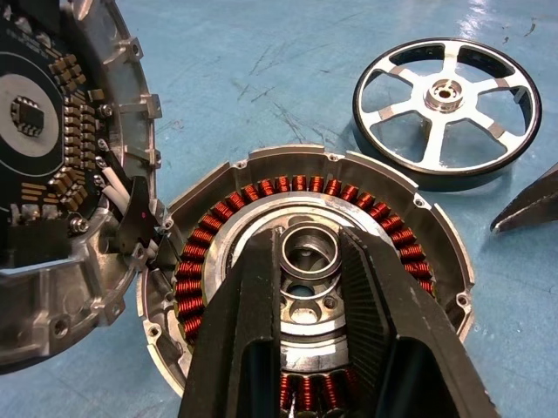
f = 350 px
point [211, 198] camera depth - 12.6 centimetres
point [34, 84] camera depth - 7.3 centimetres
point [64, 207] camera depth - 8.0 centimetres
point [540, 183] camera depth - 12.9 centimetres
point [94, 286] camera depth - 8.2 centimetres
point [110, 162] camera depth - 9.5 centimetres
